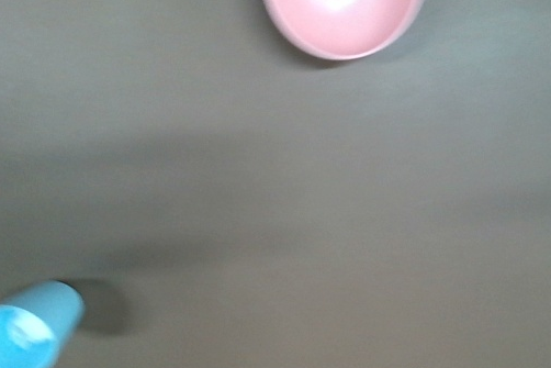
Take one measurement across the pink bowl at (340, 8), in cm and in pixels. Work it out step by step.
Physical size ≈ 13.1 cm
Opposite edges: (267, 9), (418, 9)
Size in pixels = 418 - 267 = 151 px
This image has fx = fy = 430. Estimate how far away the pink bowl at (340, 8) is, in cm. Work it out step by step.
Depth = focal length · physical size / size in pixels = 430 · 13.1 / 151 = 37.3 cm
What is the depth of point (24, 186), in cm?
44.9
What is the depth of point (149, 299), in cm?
49.1
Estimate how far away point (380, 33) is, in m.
0.386
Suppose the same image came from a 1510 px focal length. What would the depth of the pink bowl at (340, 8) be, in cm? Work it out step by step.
Depth = focal length · physical size / size in pixels = 1510 · 13.1 / 151 = 131.0 cm
